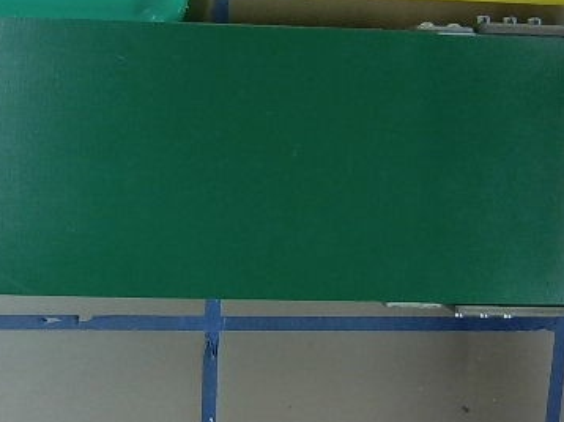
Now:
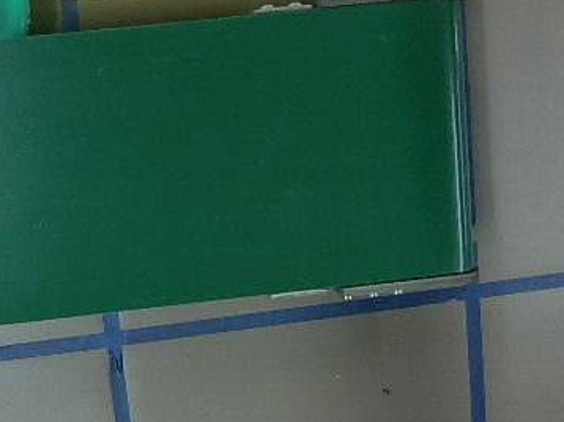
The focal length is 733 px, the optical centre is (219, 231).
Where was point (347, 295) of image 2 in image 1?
[458, 312]
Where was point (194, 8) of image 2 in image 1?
[340, 14]
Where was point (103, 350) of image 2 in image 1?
[201, 332]
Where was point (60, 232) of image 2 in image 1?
[197, 215]
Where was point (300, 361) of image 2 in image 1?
[387, 368]
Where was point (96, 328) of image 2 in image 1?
[197, 310]
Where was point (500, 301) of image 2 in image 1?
out of view
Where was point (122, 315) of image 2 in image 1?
[224, 302]
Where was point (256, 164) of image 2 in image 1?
[393, 175]
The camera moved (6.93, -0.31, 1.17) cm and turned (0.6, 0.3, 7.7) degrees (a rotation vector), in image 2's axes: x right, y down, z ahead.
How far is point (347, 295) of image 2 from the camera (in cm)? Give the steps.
Same point in image 1: (458, 312)
Lens distortion: small
With the camera's turn undone = (458, 312) rotated by (-0.6, -0.3, -7.7) degrees = (463, 287)
Shift in x = 463 - 347 = 116 px
Pixels from centre = 463 - 219 = 244 px
Depth = (focal length * move right - pixels from centre * move ahead) / shift = (733 * 6.93 - 244 * 1.17) / 116 = (5079.69 - 285.48) / 116 = 4794.21 / 116 = 41.3 cm
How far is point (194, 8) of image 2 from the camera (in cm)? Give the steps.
Same point in image 1: (340, 14)
Lens distortion: small
With the camera's turn undone = (340, 14) rotated by (-0.6, -0.3, -7.7) degrees = (306, 9)
Shift in x = 306 - 194 = 112 px
Pixels from centre = 306 - 219 = 87 px
Depth = (focal length * move right - pixels from centre * move ahead) / shift = (733 * 6.93 - 87 * 1.17) / 112 = (5079.69 - 101.79) / 112 = 4977.9 / 112 = 44.4 cm
